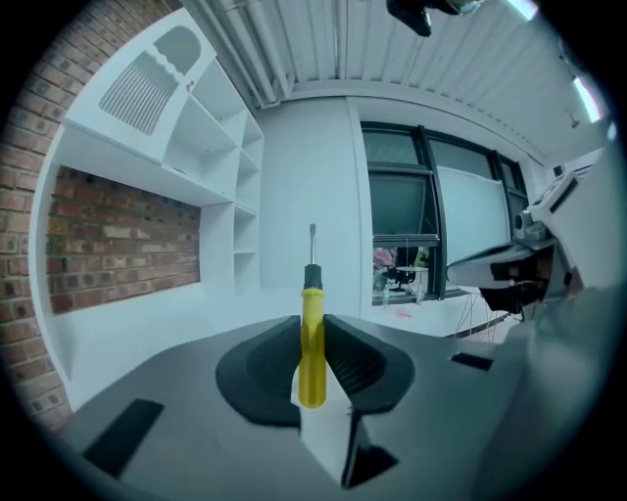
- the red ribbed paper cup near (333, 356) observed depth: Not in the image
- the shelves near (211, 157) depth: 0.64 metres
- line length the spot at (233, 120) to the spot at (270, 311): 1.05 metres
